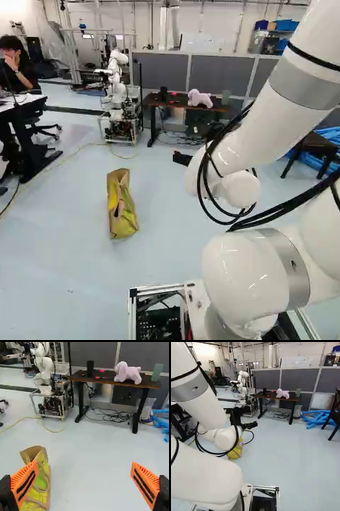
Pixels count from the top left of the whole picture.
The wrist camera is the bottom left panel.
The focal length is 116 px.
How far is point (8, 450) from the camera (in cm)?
137.9
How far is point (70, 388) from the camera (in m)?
1.864
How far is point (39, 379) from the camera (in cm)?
153.5
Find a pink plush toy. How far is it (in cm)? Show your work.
Pixel: (127, 373)
Endpoints: (114, 370), (139, 374)
Size in the image = √((139 − 114)² + (374 − 370)²) = 25 px
Physical size ≈ 26.6 cm
Depth = focal length × physical size ÷ size in the image = 116 × 26.6 ÷ 25 = 123.4 cm
